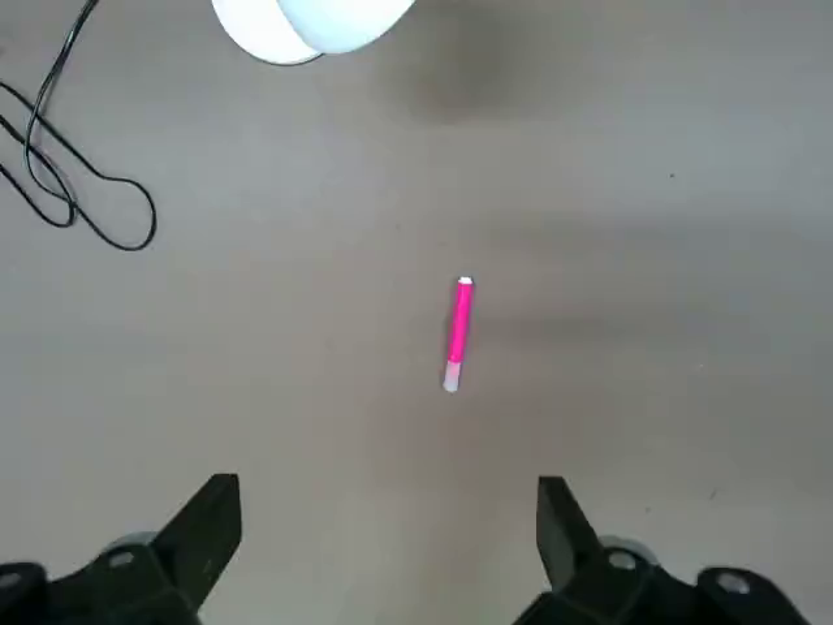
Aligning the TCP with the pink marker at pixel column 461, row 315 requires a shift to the right.
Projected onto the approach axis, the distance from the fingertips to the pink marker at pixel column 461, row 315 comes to 41.7 cm.
